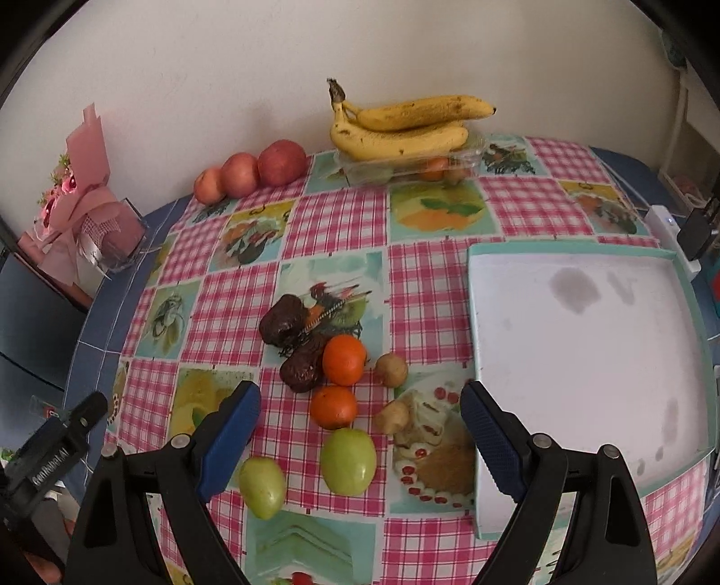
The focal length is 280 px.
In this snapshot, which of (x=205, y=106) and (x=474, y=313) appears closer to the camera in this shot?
(x=474, y=313)

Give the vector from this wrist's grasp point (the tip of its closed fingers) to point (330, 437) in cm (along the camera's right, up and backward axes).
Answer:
(-2.1, -5.1, -4.4)

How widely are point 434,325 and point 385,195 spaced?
0.183 meters

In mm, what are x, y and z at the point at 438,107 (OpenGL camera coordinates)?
(94, 241, -255)

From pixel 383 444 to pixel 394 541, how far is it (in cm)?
8.1

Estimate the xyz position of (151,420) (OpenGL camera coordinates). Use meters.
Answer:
(-0.249, -0.134, -0.242)

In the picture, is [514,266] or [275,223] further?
[275,223]

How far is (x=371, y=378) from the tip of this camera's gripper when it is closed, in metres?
0.092

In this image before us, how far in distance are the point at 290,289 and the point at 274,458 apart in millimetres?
167

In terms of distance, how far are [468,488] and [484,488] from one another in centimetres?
1.3

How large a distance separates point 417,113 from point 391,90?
114mm

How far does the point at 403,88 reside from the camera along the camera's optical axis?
1.034 ft

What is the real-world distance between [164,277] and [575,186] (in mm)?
626

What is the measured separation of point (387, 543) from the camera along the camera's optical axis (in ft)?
0.489

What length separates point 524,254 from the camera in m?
0.215

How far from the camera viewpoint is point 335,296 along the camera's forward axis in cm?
26.4

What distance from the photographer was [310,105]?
34.9 centimetres

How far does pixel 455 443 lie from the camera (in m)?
0.177

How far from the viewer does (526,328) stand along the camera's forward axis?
199 mm

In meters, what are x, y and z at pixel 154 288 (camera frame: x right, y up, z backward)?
(-0.332, 0.033, -0.357)

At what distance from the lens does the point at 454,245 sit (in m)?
0.253

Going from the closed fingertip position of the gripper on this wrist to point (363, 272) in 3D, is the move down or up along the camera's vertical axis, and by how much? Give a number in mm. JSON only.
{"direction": "up", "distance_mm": 73}

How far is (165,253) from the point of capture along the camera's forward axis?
393 millimetres

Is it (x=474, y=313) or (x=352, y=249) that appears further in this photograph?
(x=352, y=249)

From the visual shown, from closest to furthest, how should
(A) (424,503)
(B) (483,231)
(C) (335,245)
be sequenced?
(A) (424,503) → (B) (483,231) → (C) (335,245)

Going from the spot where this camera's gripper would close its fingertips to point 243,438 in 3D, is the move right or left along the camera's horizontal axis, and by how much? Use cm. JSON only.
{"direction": "left", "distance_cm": 4.3}

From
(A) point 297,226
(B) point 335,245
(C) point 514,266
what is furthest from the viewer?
(A) point 297,226
